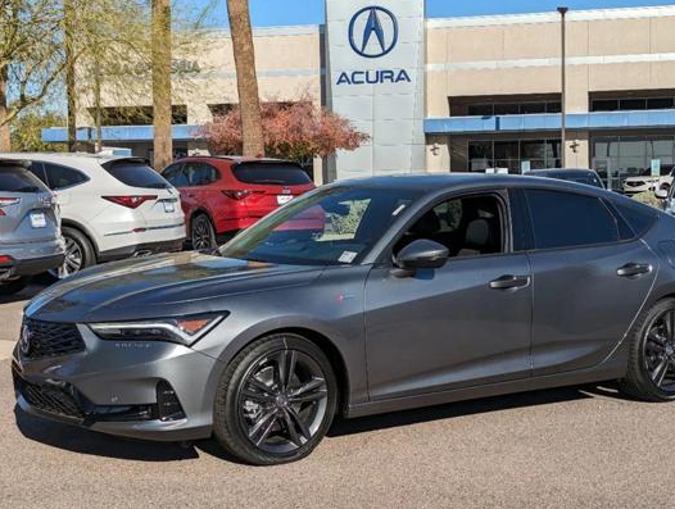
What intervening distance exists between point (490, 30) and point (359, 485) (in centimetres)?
4866

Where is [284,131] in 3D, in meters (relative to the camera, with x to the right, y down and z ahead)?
(-2.37, -5.49, 39.90)

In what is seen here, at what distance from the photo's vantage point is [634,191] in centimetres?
4290

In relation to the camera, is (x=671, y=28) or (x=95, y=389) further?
(x=671, y=28)

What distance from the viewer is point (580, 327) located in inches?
224

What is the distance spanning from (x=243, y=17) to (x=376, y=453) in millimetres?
14399

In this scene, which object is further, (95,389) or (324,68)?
(324,68)

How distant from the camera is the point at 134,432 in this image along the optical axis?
4519 millimetres

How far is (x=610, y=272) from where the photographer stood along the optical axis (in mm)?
5819

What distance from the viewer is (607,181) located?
49.4 m

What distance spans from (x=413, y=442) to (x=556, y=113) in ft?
152

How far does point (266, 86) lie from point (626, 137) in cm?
2093

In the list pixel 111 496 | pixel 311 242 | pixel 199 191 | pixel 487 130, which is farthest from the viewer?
pixel 487 130

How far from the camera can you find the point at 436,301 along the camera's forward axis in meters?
5.16

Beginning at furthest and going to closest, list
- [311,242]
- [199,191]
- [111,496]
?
[199,191]
[311,242]
[111,496]

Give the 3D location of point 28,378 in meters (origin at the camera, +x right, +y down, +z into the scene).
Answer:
(-1.65, 0.67, 4.83)

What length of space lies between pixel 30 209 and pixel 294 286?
6.25 metres

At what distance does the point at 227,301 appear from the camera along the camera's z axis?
4607mm

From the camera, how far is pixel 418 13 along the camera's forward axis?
48553 mm

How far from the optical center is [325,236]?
18.2 ft

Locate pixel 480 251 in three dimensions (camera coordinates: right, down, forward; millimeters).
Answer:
(894, -16, 5583)

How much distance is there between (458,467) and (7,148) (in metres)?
19.8

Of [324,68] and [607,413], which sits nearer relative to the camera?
[607,413]
